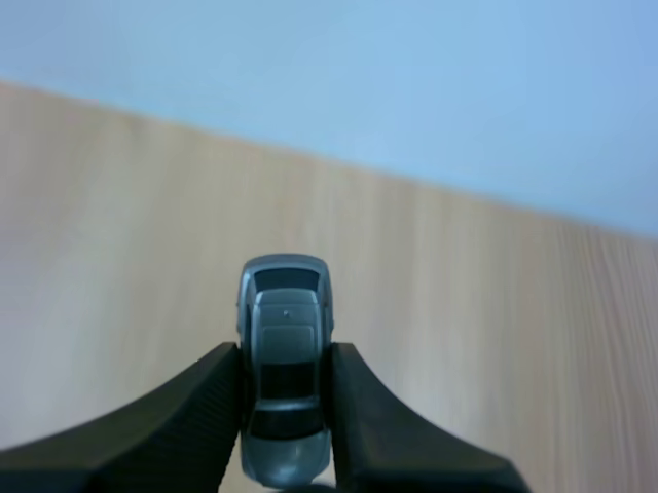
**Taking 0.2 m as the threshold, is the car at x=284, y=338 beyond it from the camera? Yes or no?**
no

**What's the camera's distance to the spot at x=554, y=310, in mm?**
297 mm

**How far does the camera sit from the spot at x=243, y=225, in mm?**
260 mm

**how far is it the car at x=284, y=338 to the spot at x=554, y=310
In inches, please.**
10.3 in

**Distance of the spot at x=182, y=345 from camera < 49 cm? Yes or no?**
yes

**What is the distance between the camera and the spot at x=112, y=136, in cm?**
25.7 cm

